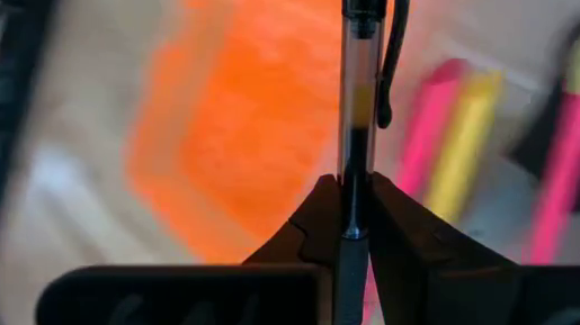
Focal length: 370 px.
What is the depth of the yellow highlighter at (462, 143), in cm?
15.0
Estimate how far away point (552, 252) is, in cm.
13.8
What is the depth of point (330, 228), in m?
0.071
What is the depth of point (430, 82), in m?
0.165
